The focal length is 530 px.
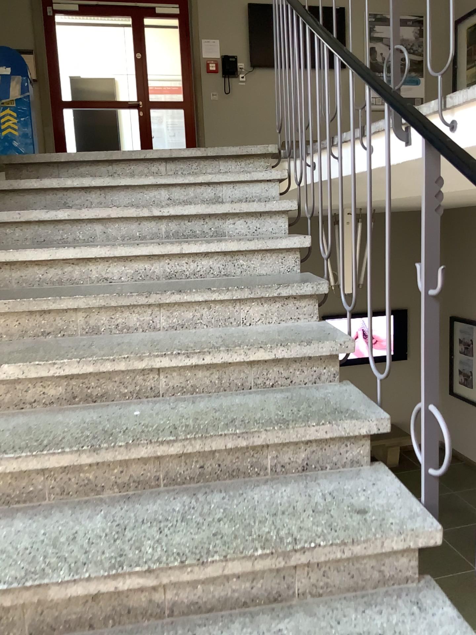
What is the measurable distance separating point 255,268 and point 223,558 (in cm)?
127

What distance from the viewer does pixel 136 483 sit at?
1.47 metres

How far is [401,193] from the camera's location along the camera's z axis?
268 cm

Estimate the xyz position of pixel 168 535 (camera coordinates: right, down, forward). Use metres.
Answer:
(-0.16, 0.54, 1.26)

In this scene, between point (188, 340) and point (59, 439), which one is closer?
point (59, 439)

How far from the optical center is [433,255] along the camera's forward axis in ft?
4.10

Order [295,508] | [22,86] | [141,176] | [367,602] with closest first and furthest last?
[367,602]
[295,508]
[141,176]
[22,86]

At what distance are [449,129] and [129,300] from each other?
4.57ft

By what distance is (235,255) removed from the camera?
89.6 inches

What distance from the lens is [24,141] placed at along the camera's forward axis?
15.0 ft

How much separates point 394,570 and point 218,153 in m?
2.34

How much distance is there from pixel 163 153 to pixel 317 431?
214 centimetres

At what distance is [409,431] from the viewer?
1.37 m

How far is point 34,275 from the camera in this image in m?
2.23

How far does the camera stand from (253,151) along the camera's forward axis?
2967 millimetres

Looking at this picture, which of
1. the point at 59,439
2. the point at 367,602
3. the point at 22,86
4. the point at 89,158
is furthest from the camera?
the point at 22,86

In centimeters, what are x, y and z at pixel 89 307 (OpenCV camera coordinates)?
(-57, -1, 202)

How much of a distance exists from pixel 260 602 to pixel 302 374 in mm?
732

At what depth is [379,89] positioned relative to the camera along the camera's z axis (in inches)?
62.4

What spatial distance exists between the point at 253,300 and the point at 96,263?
2.39 ft

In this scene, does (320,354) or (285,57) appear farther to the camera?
(285,57)

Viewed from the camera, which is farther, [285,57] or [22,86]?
[22,86]

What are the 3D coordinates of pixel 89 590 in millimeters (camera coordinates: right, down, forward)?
(-318, 603, 1137)
